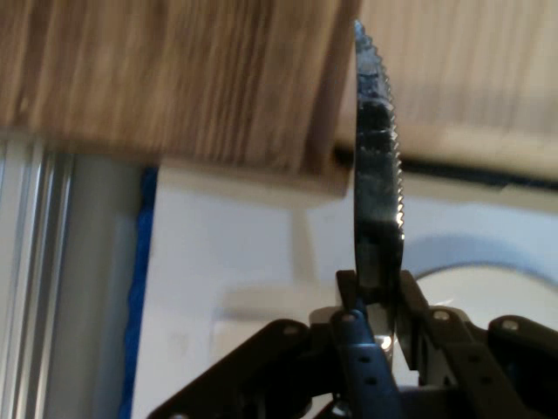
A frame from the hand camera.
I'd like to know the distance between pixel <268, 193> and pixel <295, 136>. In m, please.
0.126 metres.
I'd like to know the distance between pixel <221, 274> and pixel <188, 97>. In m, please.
0.170 metres.
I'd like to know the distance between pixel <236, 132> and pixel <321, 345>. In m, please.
0.228 metres.
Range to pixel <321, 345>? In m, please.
0.136 metres.
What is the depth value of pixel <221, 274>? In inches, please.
18.1 inches.
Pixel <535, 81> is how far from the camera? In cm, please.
39.7 centimetres.
